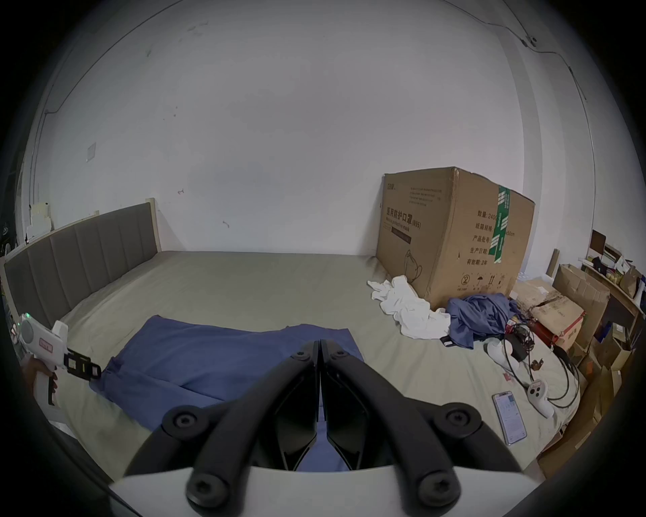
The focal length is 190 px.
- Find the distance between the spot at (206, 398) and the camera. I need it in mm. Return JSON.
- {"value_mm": 269}
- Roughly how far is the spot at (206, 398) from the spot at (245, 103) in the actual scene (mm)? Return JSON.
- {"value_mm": 1305}
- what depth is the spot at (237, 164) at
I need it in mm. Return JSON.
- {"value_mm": 937}
